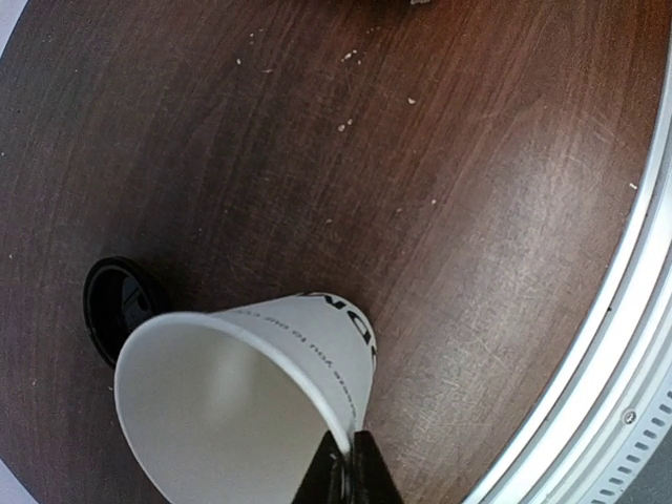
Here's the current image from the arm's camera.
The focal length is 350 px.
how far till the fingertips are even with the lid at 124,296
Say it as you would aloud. One hundred thirty-six millimetres.
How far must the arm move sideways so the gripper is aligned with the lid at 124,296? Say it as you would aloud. One hundred seventy millimetres to the left.
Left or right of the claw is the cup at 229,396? Left.
